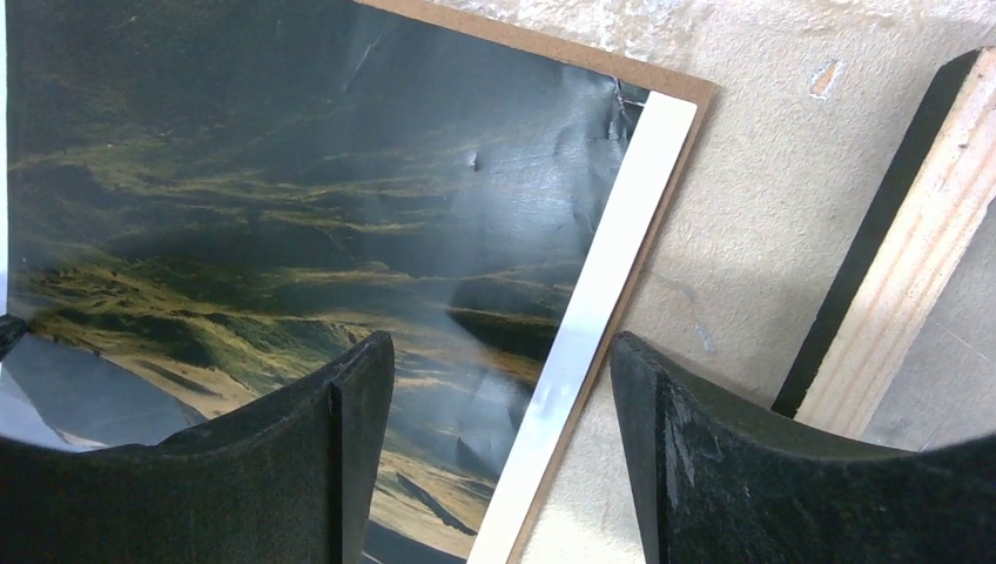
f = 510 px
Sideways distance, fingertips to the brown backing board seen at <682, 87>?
4.9 centimetres to the right
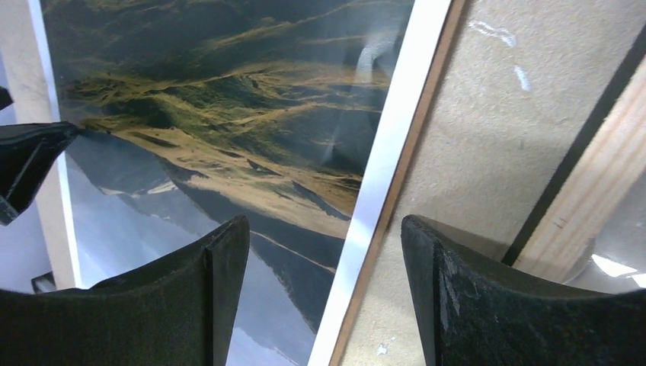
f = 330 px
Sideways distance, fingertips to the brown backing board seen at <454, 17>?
4.7 centimetres to the right
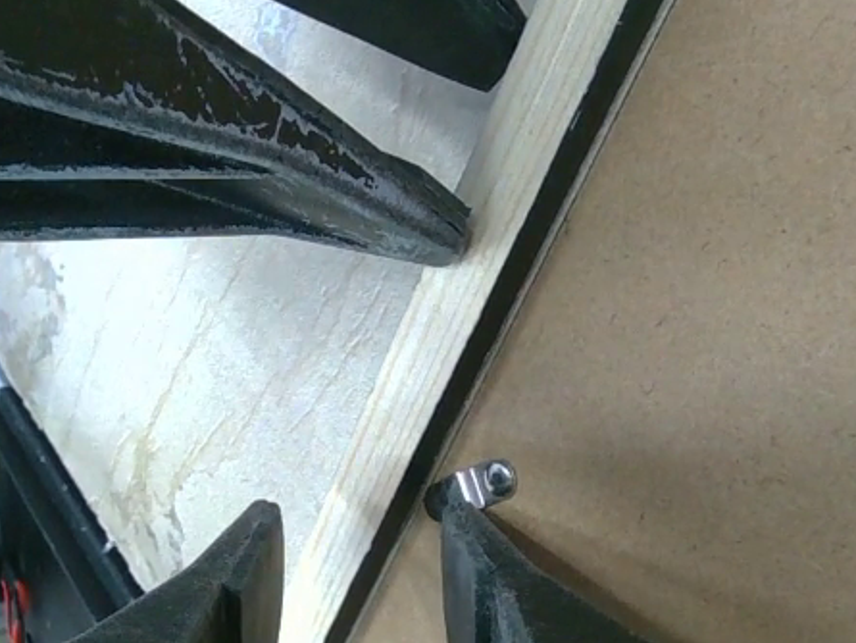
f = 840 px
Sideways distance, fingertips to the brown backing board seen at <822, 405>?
5.9 centimetres to the right
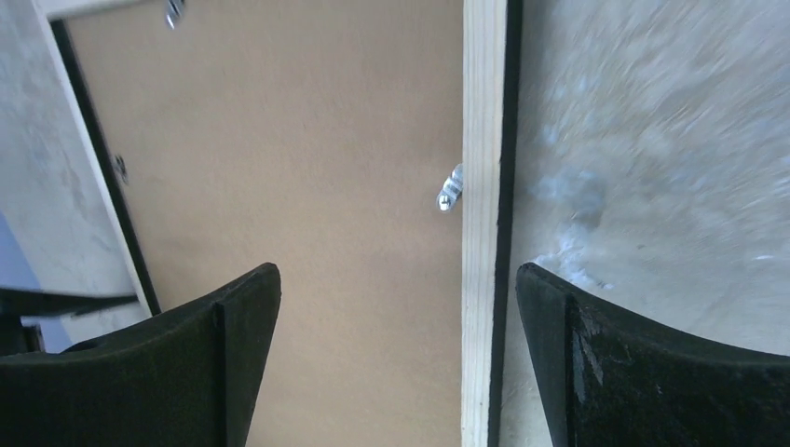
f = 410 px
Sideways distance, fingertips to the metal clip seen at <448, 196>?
2.3 centimetres to the right
